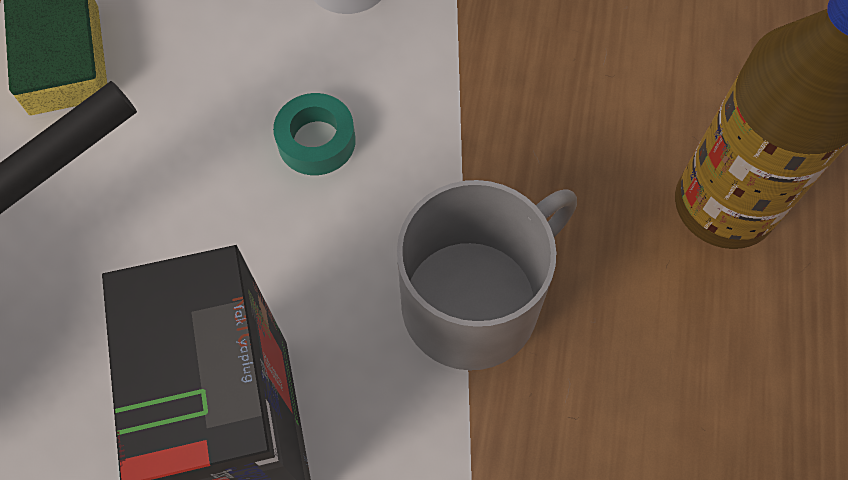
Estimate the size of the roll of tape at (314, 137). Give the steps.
Actual size ≈ 5.8 cm
Opposite edges: (306, 94), (322, 174)
Apparent size = √((322 − 306)² + (174 − 94)²) = 82 px
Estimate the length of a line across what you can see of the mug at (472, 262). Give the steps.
Actual size ≈ 11.5 cm
Opposite edges: (440, 362), (499, 184)
Apparent size = √((499 − 440)² + (362 − 184)²) = 188 px
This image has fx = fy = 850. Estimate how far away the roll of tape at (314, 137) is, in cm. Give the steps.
Distance = focal length × actual size ÷ apparent size = 850 × 5.8 ÷ 82 = 60.1 cm
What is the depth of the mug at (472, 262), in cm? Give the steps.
Distance = focal length × actual size ÷ apparent size = 850 × 11.5 ÷ 188 = 52.0 cm
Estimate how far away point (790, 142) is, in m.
0.44
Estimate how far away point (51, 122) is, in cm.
60.2
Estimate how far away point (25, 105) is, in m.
0.59
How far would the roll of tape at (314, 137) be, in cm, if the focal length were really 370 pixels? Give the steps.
Distance = focal length × actual size ÷ apparent size = 370 × 5.8 ÷ 82 = 26.2 cm
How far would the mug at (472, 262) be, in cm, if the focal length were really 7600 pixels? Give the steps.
Distance = focal length × actual size ÷ apparent size = 7600 × 11.5 ÷ 188 = 464.9 cm
